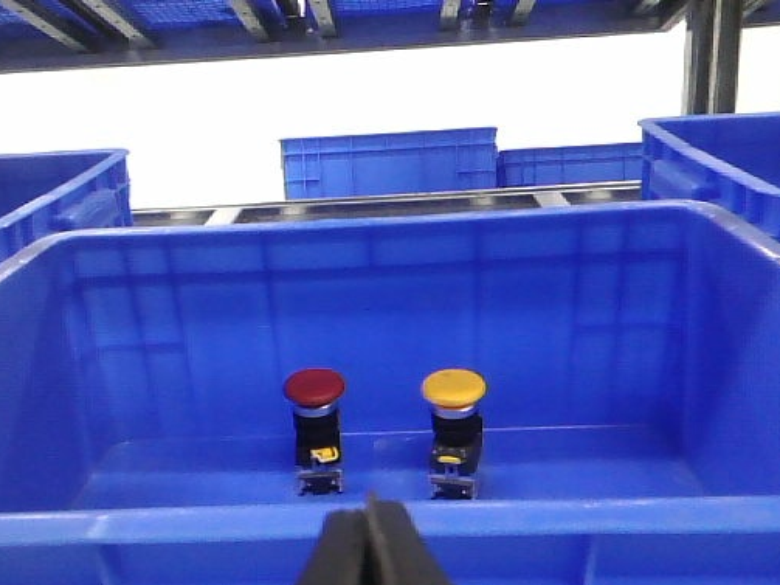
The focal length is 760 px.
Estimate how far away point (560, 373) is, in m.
0.531
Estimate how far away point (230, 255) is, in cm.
50.5
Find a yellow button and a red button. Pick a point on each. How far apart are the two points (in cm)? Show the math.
Yellow button: pixel (453, 387), depth ~ 45.8 cm
Red button: pixel (314, 390), depth ~ 47.2 cm
Offset in the image plane ~ 8.5 cm
Depth offset = 47.2 - 45.8 = 1.4 cm
Distance = sqrt(offset in the image plane**2 + depth offset**2) = sqrt(8.5**2 + 1.4**2) = 8.6 cm
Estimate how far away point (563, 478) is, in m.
0.497
